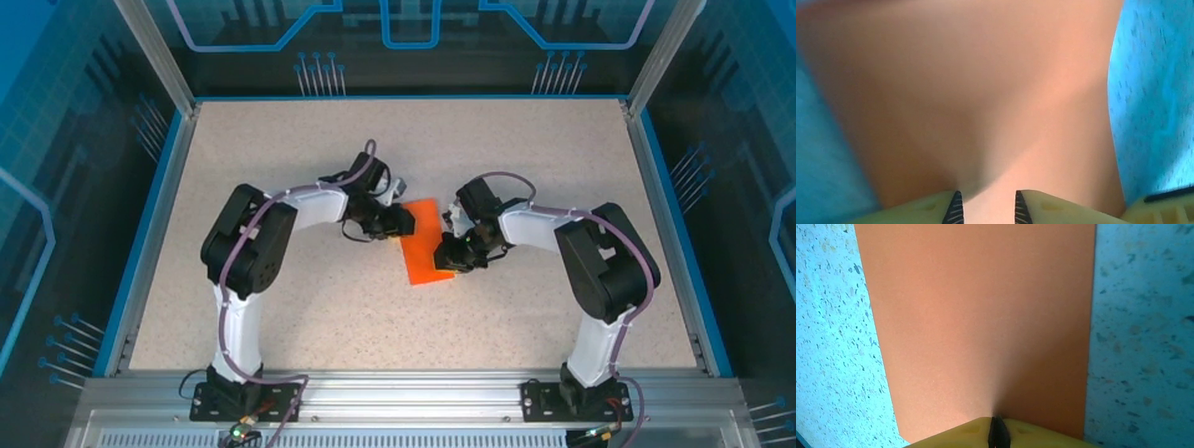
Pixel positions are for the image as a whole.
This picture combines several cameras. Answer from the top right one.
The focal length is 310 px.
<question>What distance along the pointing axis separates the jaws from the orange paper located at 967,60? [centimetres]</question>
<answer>That'd be 1.4cm.</answer>
